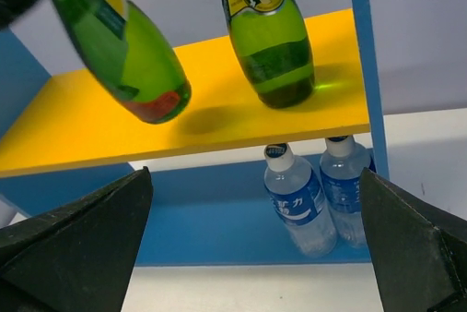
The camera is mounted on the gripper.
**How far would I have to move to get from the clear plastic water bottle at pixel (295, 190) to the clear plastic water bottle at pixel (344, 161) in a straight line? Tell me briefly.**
6.4 centimeters or so.

